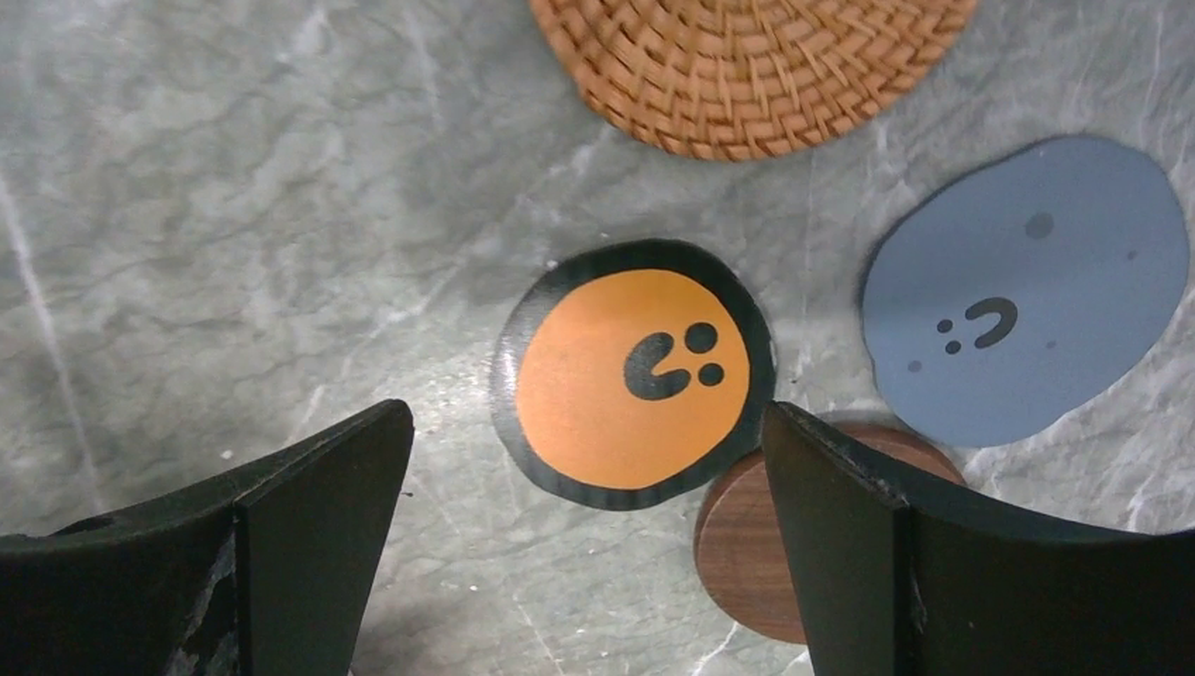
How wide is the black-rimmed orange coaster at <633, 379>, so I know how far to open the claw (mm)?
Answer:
The real-world width of the black-rimmed orange coaster at <633, 379> is close to 86 mm.
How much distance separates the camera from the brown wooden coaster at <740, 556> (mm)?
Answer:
From where the picture was taken, the brown wooden coaster at <740, 556> is about 203 mm away.
